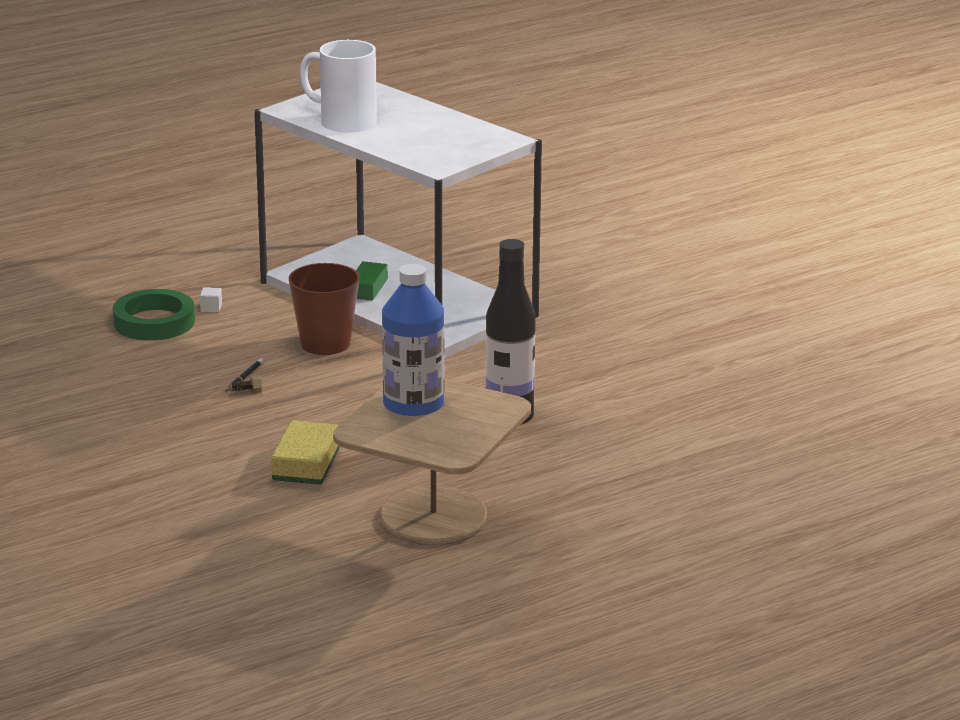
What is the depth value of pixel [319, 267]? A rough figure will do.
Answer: 3.3 m.
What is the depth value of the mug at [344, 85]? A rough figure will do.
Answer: 3.2 m.
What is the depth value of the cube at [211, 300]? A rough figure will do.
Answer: 3.4 m.
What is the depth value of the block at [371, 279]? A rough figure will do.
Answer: 3.4 m.
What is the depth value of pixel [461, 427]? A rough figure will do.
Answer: 2.8 m.
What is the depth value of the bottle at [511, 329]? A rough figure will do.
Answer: 3.0 m.
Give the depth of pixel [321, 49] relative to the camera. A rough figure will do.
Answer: 3.3 m.
